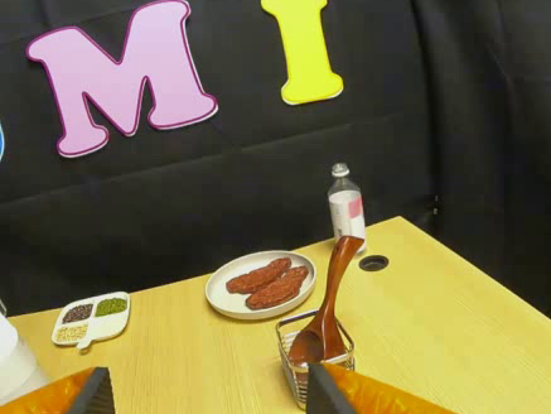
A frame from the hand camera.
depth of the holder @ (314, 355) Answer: 436 mm
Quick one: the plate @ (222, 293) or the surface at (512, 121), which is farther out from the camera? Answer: the surface at (512, 121)
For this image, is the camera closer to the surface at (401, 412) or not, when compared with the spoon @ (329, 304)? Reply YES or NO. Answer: YES
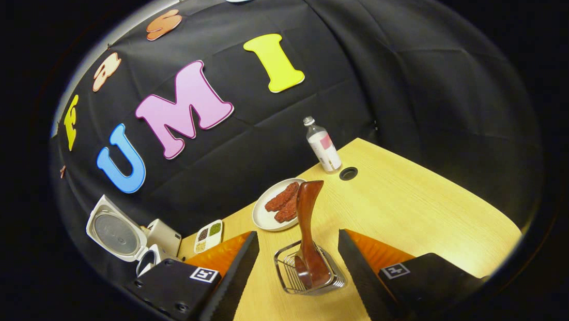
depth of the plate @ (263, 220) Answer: 464 mm
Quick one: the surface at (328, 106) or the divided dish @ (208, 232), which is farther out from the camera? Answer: the surface at (328, 106)
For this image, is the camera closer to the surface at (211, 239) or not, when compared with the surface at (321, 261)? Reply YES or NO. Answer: NO
